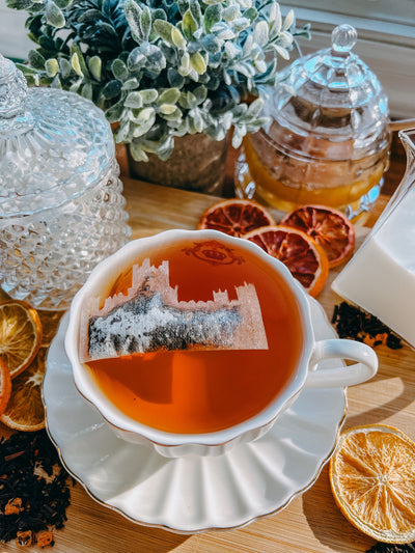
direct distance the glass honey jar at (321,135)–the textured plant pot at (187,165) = 0.089 metres
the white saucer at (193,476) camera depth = 0.347 metres
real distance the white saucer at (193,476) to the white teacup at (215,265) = 0.098 metres
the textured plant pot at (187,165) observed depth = 0.484 metres
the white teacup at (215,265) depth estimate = 0.360 metres
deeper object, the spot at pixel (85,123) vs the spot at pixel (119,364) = The spot at pixel (85,123)
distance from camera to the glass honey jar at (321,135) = 0.448 metres
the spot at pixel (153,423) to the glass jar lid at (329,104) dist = 0.221 metres
